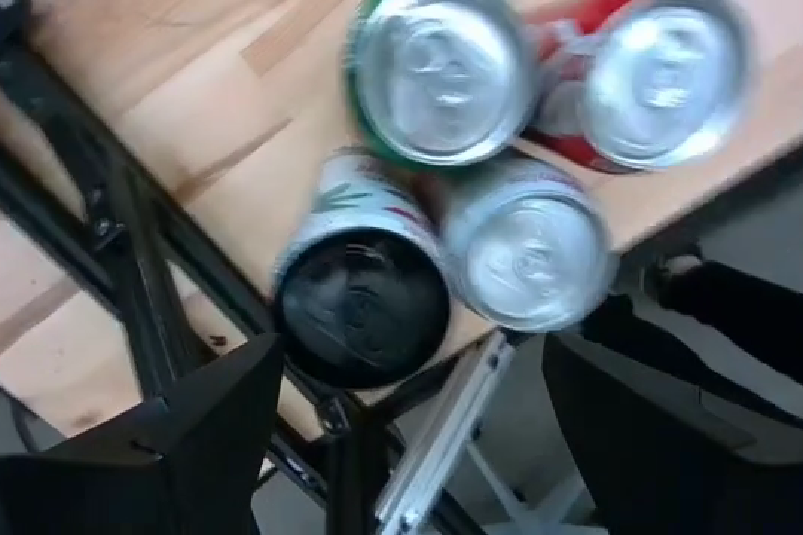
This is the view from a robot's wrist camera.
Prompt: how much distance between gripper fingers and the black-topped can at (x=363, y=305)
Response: 3.6 cm

